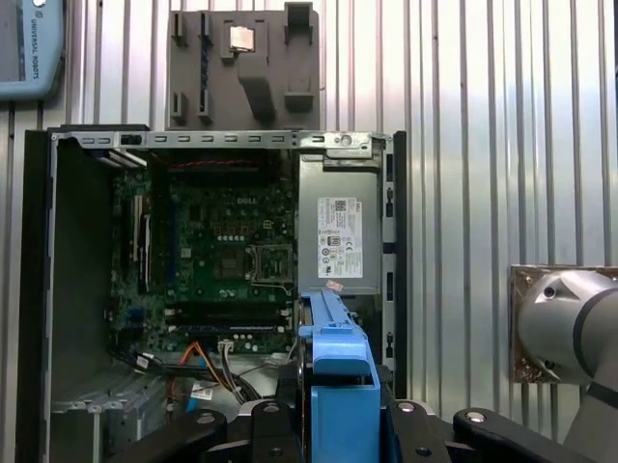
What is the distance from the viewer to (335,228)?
37.0cm

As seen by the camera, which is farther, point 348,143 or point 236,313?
point 236,313

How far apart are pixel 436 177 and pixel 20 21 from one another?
1.967 feet

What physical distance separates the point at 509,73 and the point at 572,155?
0.15 metres

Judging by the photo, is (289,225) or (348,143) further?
(289,225)

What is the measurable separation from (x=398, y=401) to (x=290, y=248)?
1.284ft

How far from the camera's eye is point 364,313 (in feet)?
1.24

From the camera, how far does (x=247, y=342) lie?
0.50 meters

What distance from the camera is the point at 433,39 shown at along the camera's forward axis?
21.47 inches

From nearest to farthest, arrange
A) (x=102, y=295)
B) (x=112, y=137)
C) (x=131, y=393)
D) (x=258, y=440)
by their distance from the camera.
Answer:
(x=258, y=440), (x=112, y=137), (x=131, y=393), (x=102, y=295)

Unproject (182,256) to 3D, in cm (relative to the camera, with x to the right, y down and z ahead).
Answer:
(-16.5, 2.7, 50.8)

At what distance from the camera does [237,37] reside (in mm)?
522

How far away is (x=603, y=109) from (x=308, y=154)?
1.524 feet

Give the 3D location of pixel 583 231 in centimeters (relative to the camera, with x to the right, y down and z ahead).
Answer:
(38.9, -0.5, 53.3)

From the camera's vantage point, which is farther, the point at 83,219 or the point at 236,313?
the point at 236,313

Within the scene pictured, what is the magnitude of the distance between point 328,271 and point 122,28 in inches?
18.49

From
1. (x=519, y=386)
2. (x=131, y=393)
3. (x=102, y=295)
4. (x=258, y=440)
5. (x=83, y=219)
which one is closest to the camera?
(x=258, y=440)

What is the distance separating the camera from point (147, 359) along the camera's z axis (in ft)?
1.42

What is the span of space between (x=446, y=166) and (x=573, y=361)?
0.28 metres

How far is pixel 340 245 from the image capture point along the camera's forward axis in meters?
0.37

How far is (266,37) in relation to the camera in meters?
0.52

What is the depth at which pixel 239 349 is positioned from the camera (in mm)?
496

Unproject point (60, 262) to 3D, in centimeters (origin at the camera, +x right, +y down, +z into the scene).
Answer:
(-24.2, 2.7, 37.3)
